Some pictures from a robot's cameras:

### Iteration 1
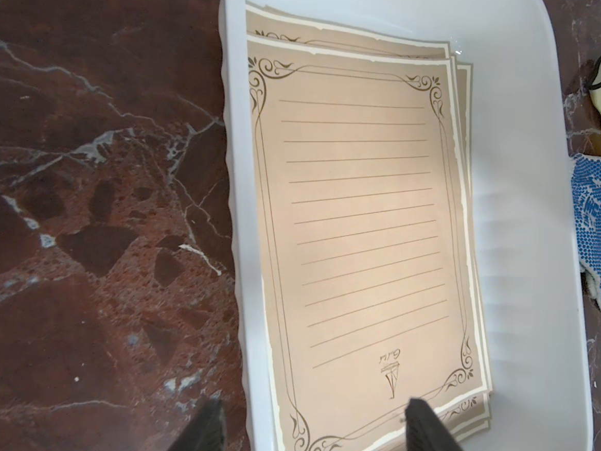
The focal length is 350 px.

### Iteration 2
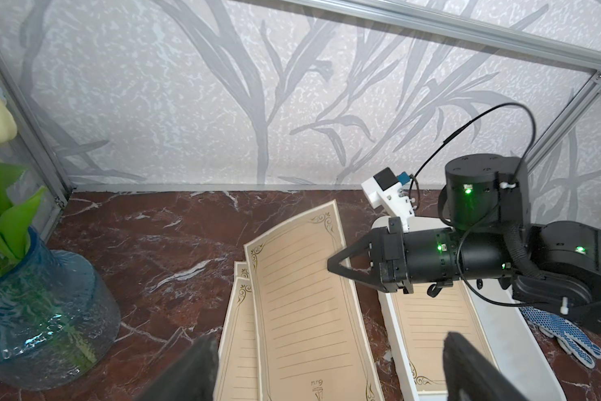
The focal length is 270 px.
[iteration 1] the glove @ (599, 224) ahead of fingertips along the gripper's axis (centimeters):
28.7
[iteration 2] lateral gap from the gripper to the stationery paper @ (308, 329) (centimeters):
left 2.8
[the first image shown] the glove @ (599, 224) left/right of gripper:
right
